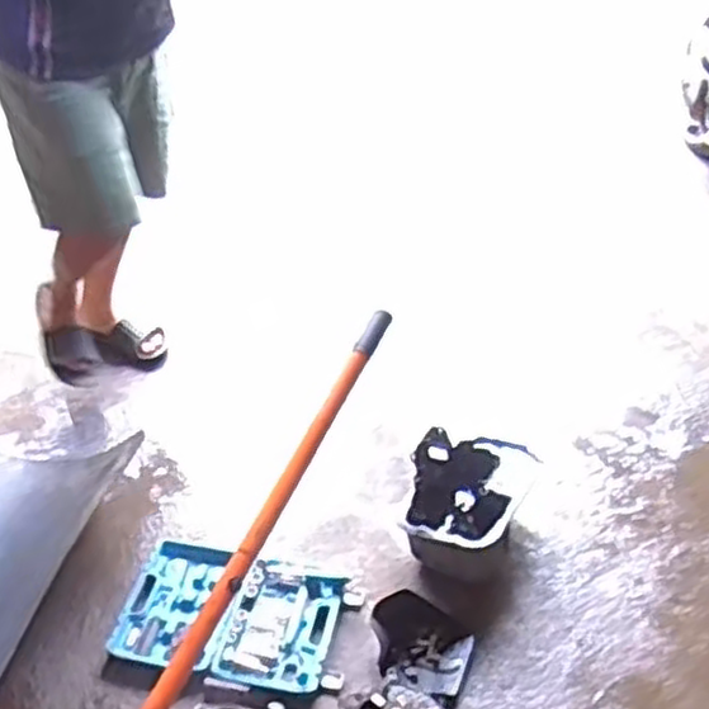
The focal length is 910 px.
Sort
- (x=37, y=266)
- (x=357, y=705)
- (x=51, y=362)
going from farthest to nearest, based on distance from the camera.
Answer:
1. (x=37, y=266)
2. (x=51, y=362)
3. (x=357, y=705)

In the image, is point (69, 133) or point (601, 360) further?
point (601, 360)

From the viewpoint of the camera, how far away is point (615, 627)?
67.85 inches

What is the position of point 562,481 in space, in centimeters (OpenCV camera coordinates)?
(45.4, 27.7, 199.5)

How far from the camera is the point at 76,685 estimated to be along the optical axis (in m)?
1.610

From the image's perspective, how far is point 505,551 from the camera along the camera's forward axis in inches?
71.67

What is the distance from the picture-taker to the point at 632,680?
5.367 feet

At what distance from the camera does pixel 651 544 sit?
187.4 cm

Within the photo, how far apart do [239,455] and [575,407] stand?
792mm

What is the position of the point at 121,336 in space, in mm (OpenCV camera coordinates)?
(-600, -45, 2332)

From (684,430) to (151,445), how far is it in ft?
4.072

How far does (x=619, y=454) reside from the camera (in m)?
2.063

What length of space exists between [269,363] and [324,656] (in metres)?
0.882

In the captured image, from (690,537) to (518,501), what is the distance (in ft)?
1.161

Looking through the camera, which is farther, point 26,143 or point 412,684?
point 26,143

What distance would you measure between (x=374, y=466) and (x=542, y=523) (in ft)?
1.246

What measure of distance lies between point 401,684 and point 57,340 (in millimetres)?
1177

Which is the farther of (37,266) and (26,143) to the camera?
(37,266)

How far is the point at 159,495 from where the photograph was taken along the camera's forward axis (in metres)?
1.994

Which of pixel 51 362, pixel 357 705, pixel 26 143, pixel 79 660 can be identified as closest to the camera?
pixel 357 705

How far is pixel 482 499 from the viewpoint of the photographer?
6.176ft

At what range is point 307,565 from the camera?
1818 millimetres

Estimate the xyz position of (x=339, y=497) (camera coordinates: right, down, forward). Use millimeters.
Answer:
(-34, 314, 1990)
